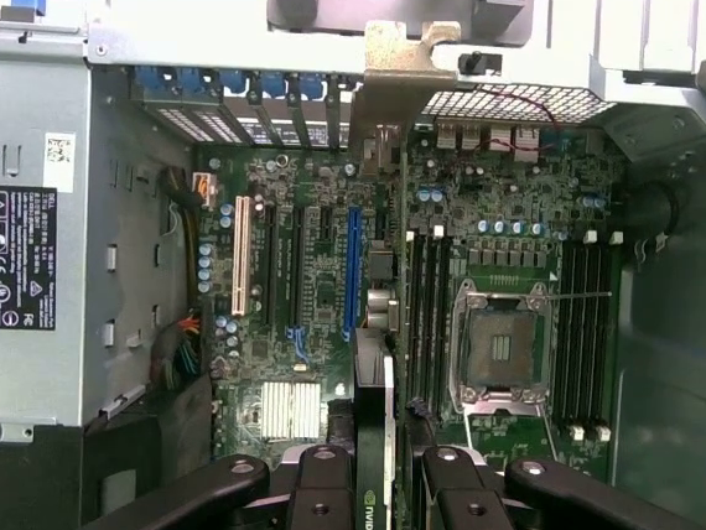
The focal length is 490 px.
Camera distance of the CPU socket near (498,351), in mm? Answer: 370
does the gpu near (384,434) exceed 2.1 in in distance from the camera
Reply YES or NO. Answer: YES
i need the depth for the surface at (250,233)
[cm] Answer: 35.8
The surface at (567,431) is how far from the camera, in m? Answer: 0.360
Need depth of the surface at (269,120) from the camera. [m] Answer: 0.288
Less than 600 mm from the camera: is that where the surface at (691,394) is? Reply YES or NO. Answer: YES
